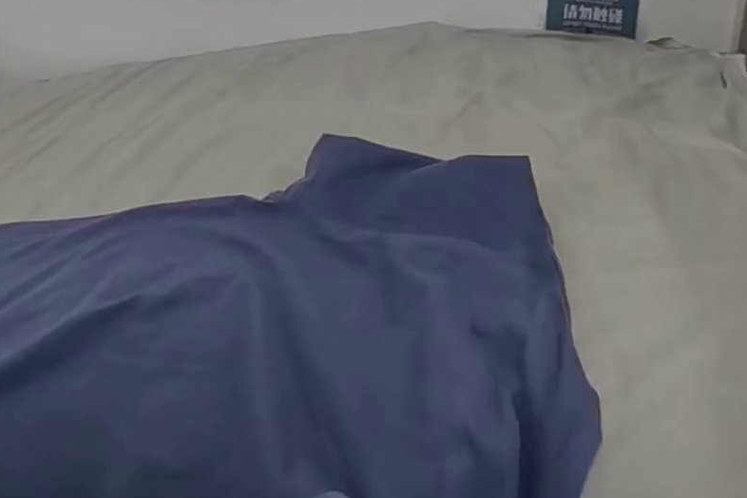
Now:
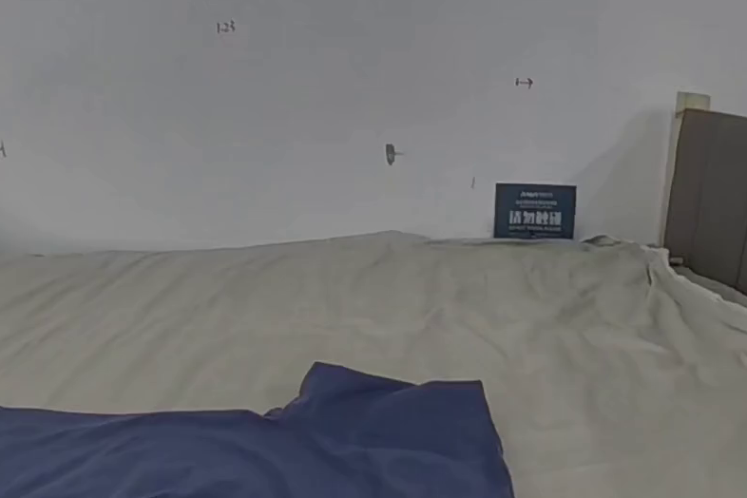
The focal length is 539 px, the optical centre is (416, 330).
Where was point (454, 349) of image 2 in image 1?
[496, 131]
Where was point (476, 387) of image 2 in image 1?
[521, 163]
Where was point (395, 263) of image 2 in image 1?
[432, 51]
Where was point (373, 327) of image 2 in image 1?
[402, 109]
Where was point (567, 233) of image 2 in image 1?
[629, 32]
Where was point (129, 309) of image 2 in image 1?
[131, 112]
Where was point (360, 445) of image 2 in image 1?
[374, 229]
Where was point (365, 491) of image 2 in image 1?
[376, 283]
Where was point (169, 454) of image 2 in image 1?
[149, 251]
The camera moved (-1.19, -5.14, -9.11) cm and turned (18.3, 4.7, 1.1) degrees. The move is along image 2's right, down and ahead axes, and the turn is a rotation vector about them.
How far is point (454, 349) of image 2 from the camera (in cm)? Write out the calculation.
In image 1: (496, 131)
Lens distortion: too large to triangulate
Estimated depth ~ 65.6 cm
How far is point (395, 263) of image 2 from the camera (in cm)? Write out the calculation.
In image 1: (432, 51)
Lens distortion: too large to triangulate
Estimated depth ~ 95.2 cm
